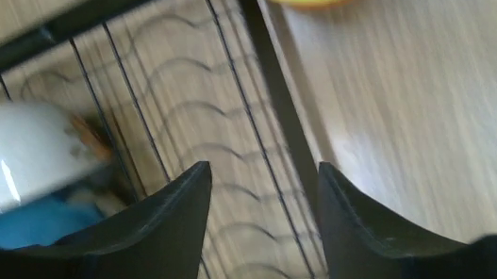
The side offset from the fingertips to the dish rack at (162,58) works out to 9 cm to the left.
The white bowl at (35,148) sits 18 cm from the gripper's fingertips.
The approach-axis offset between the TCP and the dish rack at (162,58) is 16 cm.
